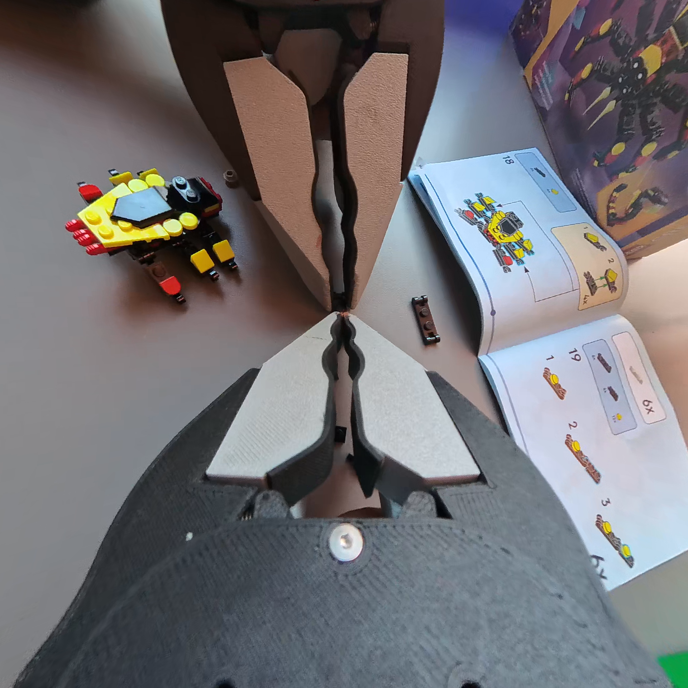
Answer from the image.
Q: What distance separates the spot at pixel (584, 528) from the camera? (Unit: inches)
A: 6.1 in
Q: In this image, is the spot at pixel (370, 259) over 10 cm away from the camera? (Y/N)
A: Y
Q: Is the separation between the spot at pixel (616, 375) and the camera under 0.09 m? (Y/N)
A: N
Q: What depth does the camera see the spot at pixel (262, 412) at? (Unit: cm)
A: 8.0 cm
